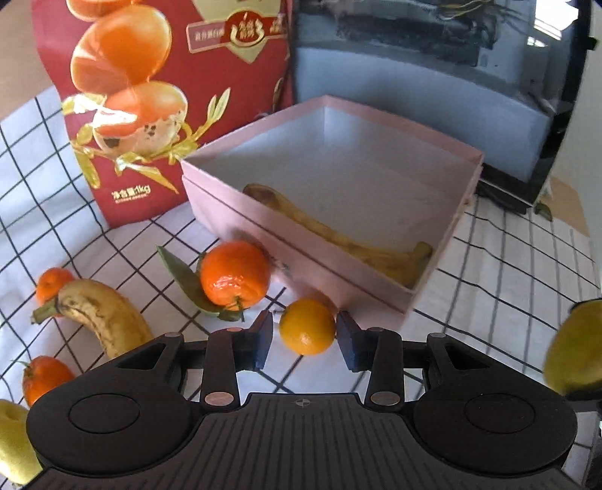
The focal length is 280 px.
**Question:** Need the closer of the point at (150, 361) and the point at (266, 299) to the camera. Reply in plain English.
**Answer:** That's the point at (150, 361).

**Question:** From the camera, how far is the point at (335, 463)? Reply in plain English.
**Answer:** About 4.1 cm.

**Question:** how far past the point at (188, 325) is the point at (374, 21), depth-wise
Reply in plain English.
**Answer:** The gap is 9.2 cm.

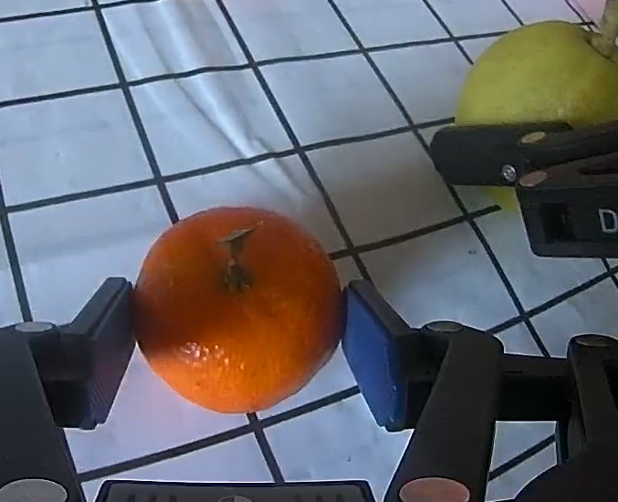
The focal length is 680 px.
**Question:** Need the closer of the point at (543, 89) and the point at (406, 42) to the camera. Reply in plain English.
**Answer:** That's the point at (543, 89).

**Question:** From the camera, how far is the point at (497, 359)? Reply in plain English.
**Answer:** About 9.6 cm.

**Question:** how far past the point at (32, 392) is the point at (267, 173), depth-wise
Reply in plain English.
**Answer:** The gap is 12.8 cm.

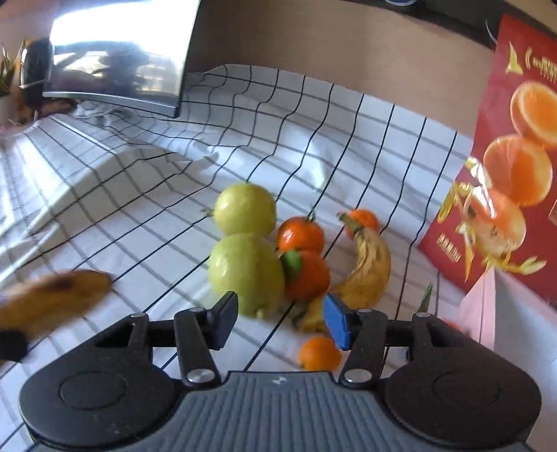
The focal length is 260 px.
**Question:** Need the closer of the point at (120, 137) and the point at (394, 421) to the camera. Reply in plain English.
**Answer:** That's the point at (394, 421).

**Question:** From the camera, how far is the point at (391, 184)? Reply in plain English.
**Answer:** About 33.5 cm.

**Question:** how far past the point at (368, 353) is the point at (275, 357), depth-wise
Reply in plain English.
**Answer:** The gap is 11.8 cm.

